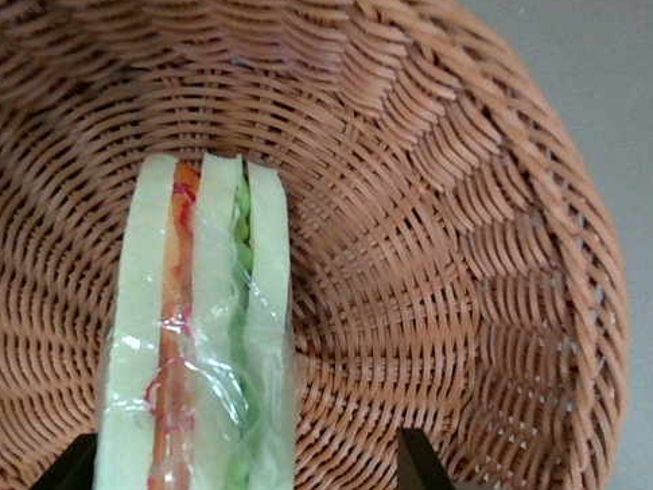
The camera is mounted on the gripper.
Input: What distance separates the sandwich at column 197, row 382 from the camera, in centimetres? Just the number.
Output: 13.7
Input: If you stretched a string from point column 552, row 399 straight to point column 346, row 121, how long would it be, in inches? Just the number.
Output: 4.7
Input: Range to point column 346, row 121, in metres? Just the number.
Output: 0.192
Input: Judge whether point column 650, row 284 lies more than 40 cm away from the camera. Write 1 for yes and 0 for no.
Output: 0
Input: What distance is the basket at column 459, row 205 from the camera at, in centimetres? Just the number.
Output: 18.8
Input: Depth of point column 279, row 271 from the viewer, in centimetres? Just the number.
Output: 16.2
